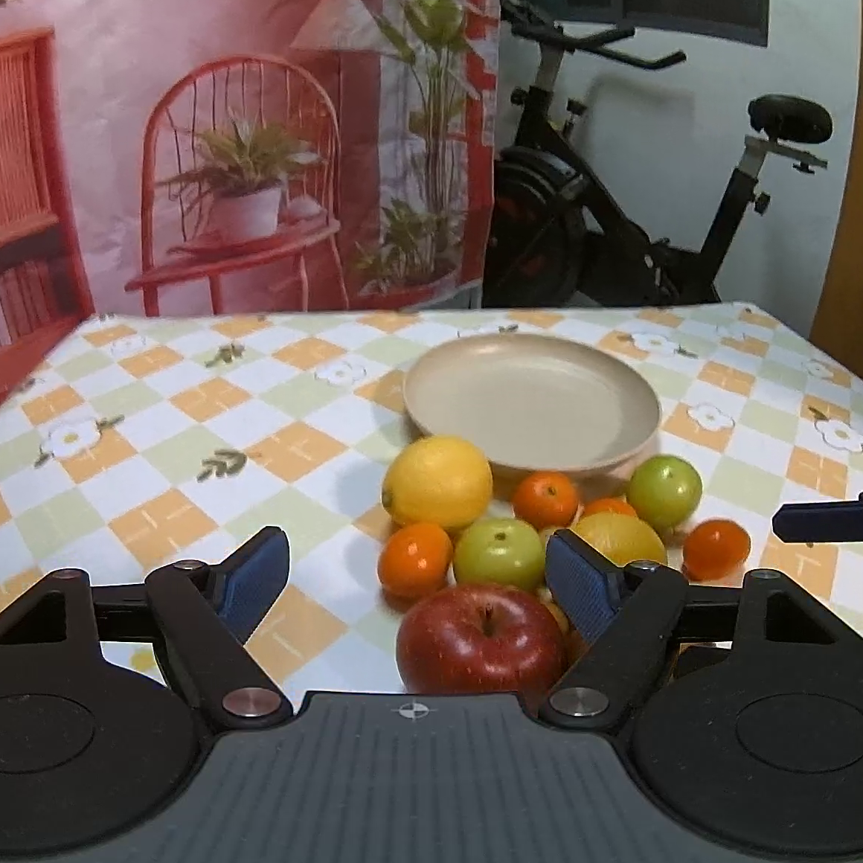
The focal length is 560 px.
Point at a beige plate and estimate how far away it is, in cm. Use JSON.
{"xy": [539, 402], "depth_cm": 43.8}
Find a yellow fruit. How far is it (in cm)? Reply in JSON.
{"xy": [440, 480], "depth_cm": 29.3}
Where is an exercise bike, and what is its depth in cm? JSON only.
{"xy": [539, 258], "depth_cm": 148.4}
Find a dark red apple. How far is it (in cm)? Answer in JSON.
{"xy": [473, 637], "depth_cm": 19.6}
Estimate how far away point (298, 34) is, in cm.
82.6
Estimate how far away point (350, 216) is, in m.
1.106
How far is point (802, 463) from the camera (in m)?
0.368
